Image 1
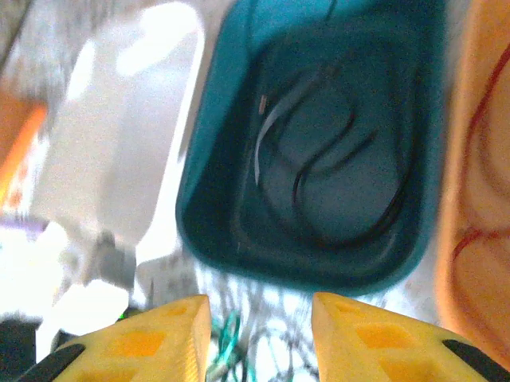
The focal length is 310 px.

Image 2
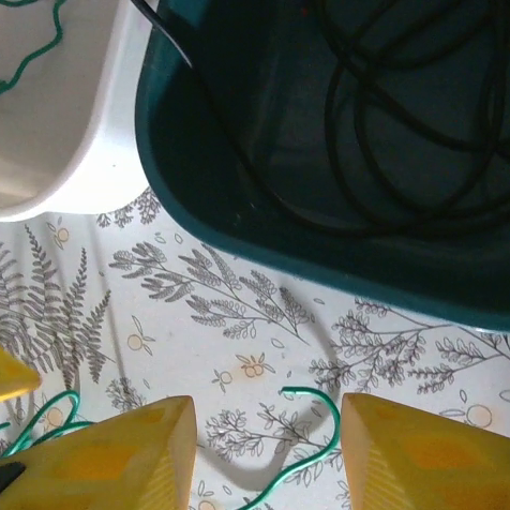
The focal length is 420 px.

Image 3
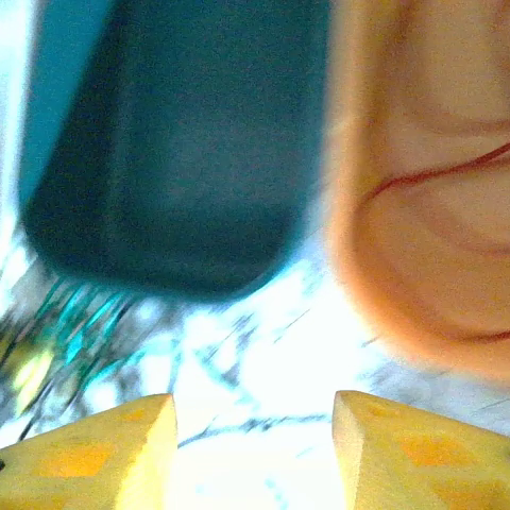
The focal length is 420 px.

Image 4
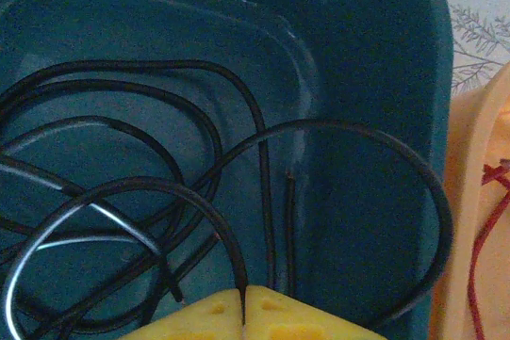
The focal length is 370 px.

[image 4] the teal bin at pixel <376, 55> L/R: right
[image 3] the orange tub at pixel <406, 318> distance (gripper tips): 86 millimetres
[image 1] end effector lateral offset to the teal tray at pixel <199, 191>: 44 millimetres to the left
